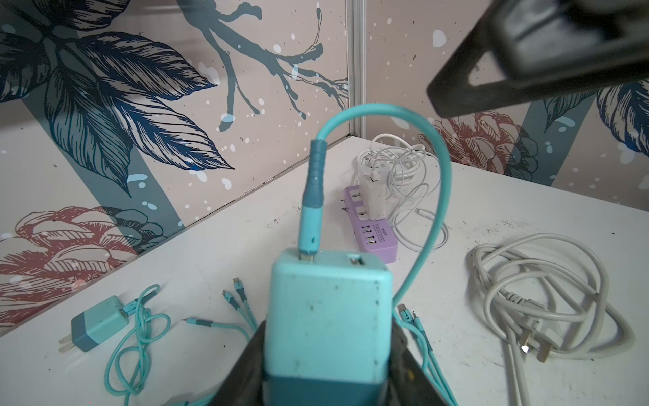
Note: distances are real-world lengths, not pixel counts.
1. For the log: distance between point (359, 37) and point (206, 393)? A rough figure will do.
745 millimeters
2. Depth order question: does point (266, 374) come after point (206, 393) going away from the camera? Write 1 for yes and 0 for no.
0
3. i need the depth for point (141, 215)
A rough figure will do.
417 millimeters
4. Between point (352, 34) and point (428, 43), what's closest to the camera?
point (428, 43)
